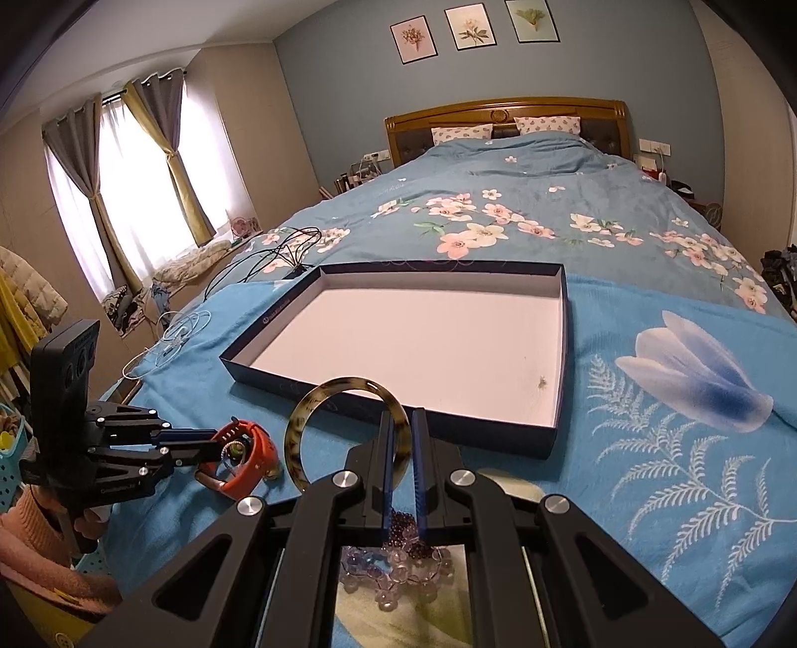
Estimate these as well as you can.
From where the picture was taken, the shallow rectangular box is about 24.1 cm away.
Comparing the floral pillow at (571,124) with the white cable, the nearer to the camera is the white cable.
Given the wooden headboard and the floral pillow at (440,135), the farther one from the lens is the floral pillow.
